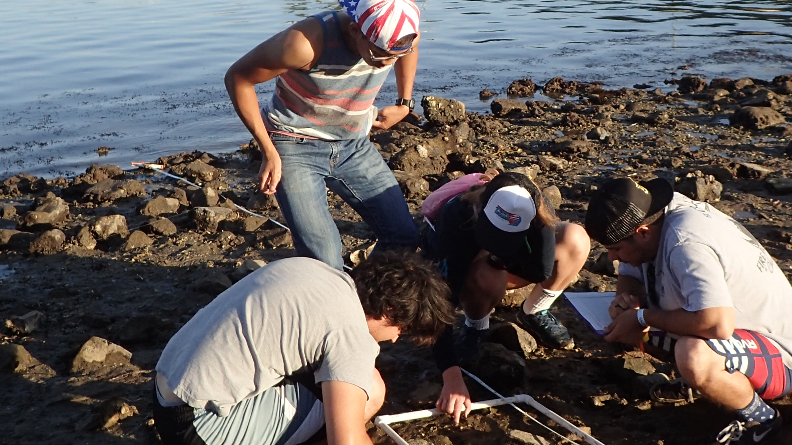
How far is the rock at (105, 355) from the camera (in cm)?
511.3
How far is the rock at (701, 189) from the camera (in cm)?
757.8
